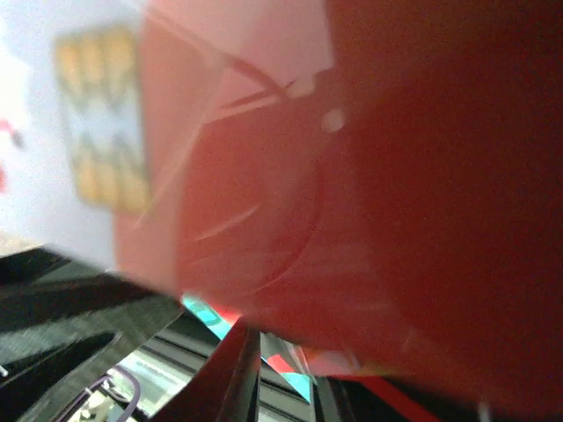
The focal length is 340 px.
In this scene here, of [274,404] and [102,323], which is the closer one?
[102,323]

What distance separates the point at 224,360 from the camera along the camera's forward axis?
6.7 cm

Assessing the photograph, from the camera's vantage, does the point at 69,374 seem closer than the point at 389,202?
No

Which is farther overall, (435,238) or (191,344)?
(191,344)

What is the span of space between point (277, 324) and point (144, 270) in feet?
0.11

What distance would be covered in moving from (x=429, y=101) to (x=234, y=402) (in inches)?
2.19

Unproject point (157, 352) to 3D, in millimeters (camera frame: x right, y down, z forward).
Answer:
(-90, 105, 253)

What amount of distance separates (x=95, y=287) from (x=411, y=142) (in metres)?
0.06

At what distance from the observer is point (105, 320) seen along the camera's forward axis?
7.0cm

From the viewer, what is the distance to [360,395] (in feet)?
0.18

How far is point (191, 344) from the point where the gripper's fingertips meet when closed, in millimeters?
103

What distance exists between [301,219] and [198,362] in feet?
0.53

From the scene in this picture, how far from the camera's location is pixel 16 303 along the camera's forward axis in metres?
0.06

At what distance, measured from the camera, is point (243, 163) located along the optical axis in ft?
0.23

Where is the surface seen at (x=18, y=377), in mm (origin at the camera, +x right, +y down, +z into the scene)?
(-61, 39, 79)

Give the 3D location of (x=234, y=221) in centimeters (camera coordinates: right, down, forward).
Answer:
(-0.9, 0.2, 7.0)

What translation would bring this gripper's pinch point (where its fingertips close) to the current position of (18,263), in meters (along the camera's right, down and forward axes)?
(-0.080, -0.019, 0.007)

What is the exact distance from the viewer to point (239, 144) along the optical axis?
67 mm

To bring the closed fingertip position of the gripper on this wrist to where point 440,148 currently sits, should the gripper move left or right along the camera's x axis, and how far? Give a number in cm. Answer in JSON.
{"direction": "right", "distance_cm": 2.0}

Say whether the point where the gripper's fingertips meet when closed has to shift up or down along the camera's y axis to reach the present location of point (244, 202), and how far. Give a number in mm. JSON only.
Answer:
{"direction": "up", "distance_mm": 36}

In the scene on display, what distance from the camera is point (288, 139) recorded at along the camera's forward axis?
0.208ft

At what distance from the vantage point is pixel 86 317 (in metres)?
0.07

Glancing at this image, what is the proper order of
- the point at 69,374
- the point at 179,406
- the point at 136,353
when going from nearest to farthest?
the point at 179,406, the point at 69,374, the point at 136,353

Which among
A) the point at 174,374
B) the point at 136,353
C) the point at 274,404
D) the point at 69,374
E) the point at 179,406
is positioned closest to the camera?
the point at 179,406

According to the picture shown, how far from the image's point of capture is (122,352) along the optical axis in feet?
0.27
